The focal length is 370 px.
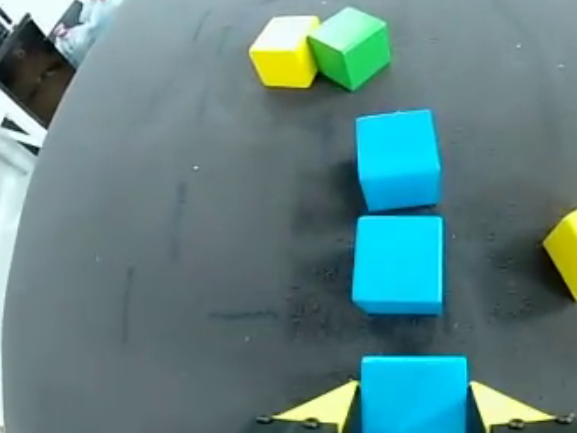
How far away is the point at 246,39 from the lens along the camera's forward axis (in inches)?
9.64

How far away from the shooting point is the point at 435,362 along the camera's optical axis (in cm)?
9.1

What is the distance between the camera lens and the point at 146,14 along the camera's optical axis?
1.108 ft

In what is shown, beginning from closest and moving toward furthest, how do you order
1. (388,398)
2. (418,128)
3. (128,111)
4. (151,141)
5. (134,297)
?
(388,398)
(418,128)
(134,297)
(151,141)
(128,111)

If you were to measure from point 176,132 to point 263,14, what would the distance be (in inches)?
4.38

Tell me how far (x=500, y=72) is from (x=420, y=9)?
3.00 inches

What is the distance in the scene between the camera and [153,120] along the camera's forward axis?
242mm

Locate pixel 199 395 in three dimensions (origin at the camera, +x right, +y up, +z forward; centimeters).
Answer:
(-4.7, -7.9, 15.5)

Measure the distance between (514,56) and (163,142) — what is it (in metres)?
0.217

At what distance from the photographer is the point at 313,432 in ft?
0.240

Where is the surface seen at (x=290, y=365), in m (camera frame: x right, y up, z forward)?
(-0.002, -0.061, 0.145)

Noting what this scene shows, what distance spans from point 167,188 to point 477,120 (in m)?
0.172

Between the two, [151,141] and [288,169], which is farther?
[151,141]

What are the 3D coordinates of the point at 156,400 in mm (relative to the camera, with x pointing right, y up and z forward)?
(-73, -86, 162)

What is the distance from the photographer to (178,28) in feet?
0.956

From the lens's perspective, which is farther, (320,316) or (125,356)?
(125,356)

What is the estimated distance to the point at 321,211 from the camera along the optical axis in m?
0.167

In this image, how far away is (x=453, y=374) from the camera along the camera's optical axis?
0.288ft

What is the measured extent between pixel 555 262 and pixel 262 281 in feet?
0.414

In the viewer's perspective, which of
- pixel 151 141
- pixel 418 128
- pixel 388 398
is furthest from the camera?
pixel 151 141

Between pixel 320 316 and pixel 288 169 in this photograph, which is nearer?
pixel 320 316

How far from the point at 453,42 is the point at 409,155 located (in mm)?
108

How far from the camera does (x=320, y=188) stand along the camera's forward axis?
0.173 m
